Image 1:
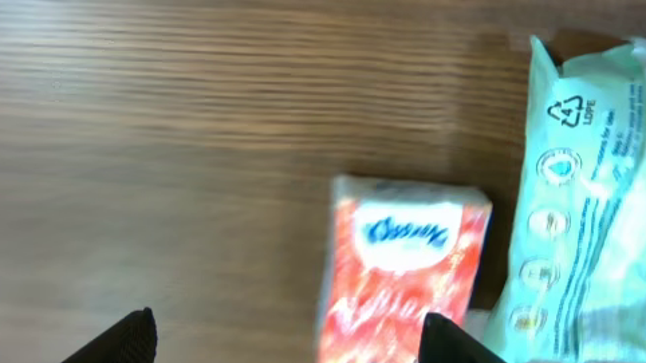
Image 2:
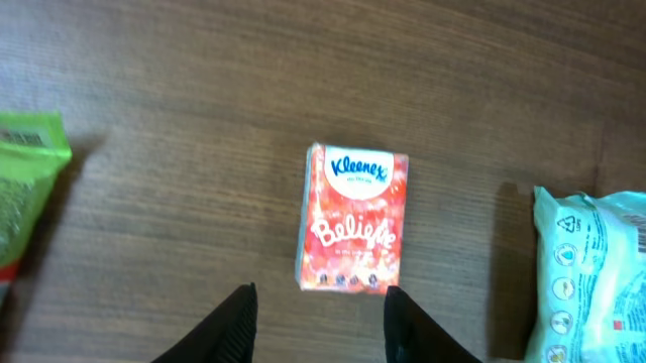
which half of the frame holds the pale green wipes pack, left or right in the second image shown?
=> right
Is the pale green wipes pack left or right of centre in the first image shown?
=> right
